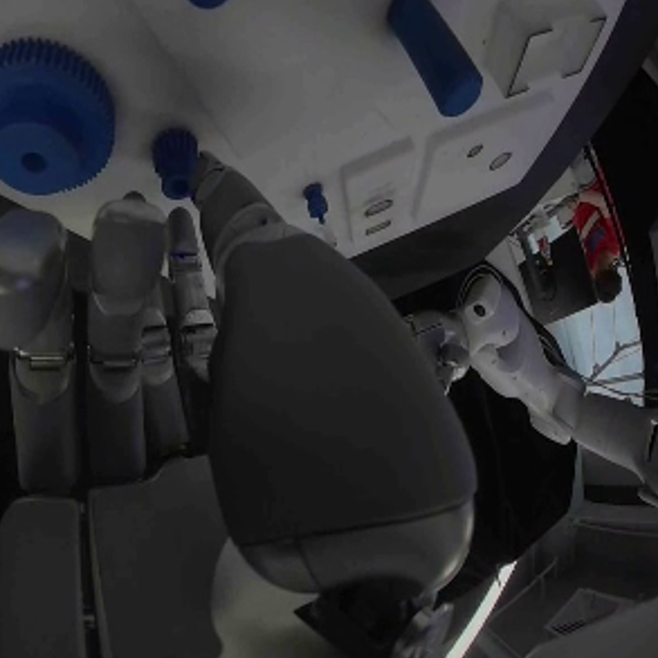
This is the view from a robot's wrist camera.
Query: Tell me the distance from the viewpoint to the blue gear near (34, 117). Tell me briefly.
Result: From where the picture was taken, the blue gear near (34, 117) is about 5.1 cm away.
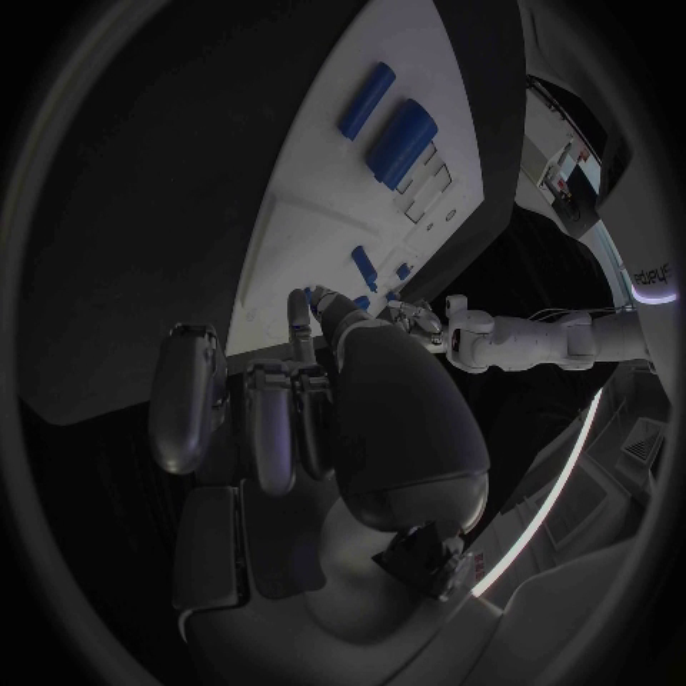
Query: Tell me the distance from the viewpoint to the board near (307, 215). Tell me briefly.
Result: From where the picture was taken, the board near (307, 215) is about 14.7 cm away.
